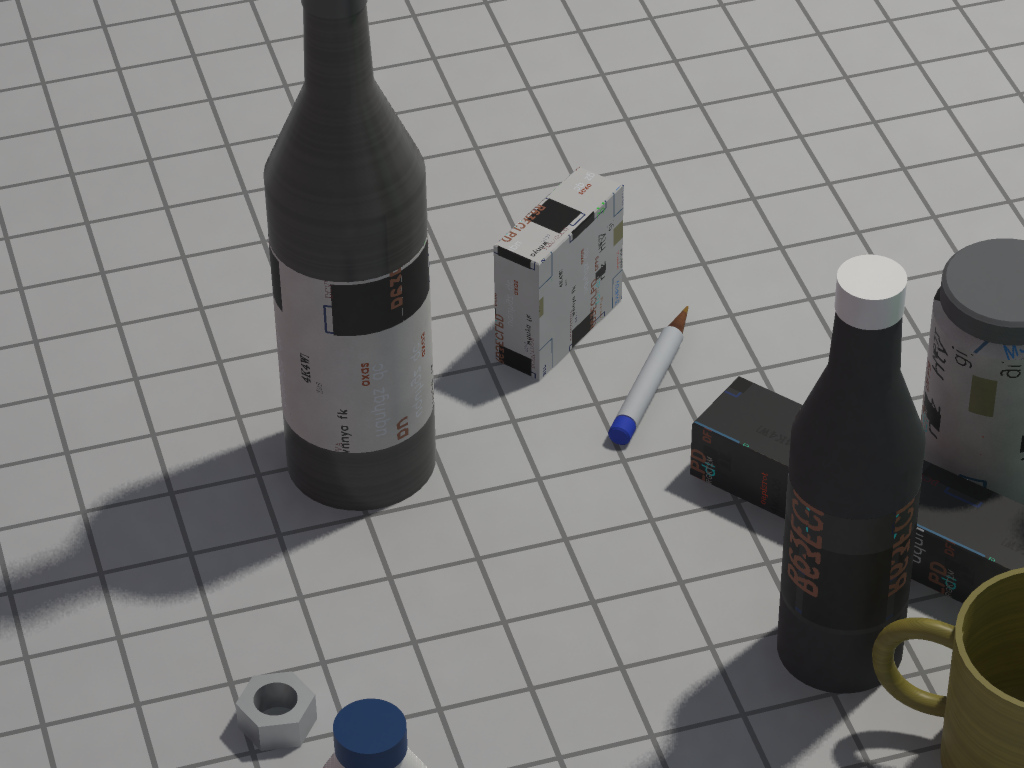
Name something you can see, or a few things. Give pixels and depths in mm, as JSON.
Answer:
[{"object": "bottle", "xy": [852, 490], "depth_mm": 1387}, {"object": "marker", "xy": [648, 381], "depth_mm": 1621}]

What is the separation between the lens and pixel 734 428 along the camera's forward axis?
5.112 ft

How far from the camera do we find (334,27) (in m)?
1.400

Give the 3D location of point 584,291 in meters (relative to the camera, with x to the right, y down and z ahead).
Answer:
(0.038, -0.048, 1.643)

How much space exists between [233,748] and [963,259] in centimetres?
41.8

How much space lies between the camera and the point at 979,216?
68.35 inches

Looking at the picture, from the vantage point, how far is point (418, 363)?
1.527 meters

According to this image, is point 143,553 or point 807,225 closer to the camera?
point 143,553

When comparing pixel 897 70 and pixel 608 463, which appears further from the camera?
pixel 897 70

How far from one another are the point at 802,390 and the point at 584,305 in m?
0.123

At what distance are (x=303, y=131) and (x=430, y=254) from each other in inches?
11.32

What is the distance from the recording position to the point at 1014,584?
1.423 metres

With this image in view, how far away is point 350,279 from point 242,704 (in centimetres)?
20.4

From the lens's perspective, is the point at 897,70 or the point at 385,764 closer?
the point at 385,764

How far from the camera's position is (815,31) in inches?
73.45

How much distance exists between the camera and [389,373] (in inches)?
59.60

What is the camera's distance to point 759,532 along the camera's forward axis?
1556mm

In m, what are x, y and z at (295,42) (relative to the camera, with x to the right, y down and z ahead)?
(-0.128, -0.202, 1.863)
